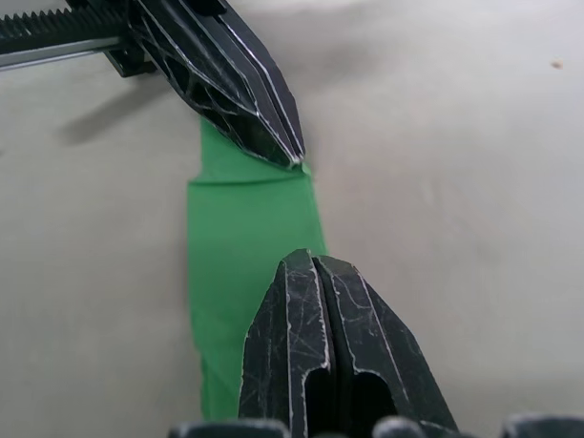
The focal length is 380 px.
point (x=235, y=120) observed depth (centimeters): 11.9
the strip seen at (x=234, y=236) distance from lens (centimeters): 10.9
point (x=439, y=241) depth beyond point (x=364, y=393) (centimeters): 4.7
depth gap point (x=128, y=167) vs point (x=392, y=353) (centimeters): 5.9
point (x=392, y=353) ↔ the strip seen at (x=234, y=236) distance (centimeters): 6.0
